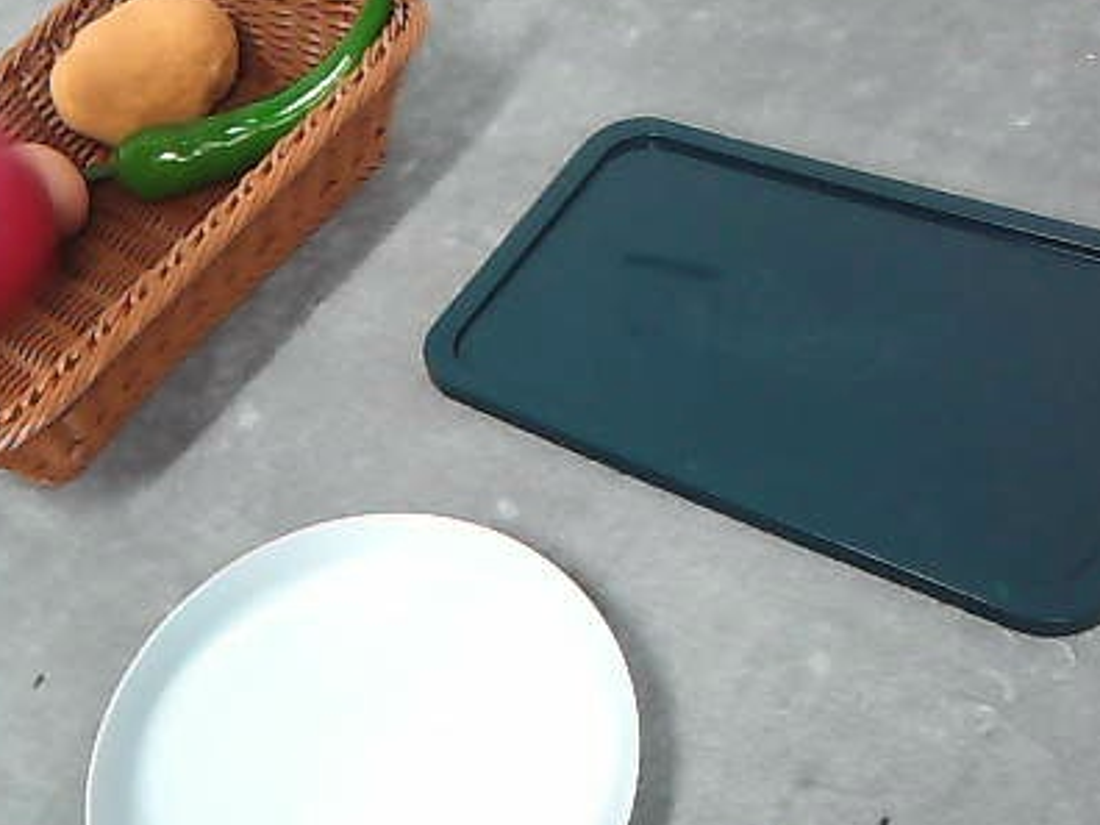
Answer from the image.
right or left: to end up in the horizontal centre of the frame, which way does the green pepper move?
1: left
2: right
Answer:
2
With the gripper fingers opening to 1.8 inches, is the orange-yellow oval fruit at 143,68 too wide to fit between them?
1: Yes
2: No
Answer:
1
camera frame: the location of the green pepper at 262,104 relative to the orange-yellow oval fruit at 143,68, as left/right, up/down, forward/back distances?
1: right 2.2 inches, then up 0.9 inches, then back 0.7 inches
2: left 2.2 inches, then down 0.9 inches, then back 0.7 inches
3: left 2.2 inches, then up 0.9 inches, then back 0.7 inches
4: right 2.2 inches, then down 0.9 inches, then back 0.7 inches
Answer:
4
